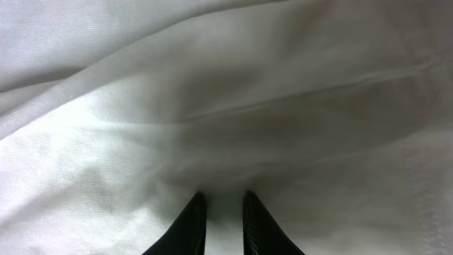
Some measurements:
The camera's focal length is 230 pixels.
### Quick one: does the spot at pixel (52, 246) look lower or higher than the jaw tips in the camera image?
lower

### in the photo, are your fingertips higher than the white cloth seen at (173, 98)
no

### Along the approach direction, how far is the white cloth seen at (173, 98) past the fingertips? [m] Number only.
0.017

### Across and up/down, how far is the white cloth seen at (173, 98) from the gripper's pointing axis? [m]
left 0.020 and up 0.043

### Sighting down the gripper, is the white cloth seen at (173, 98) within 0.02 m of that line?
no

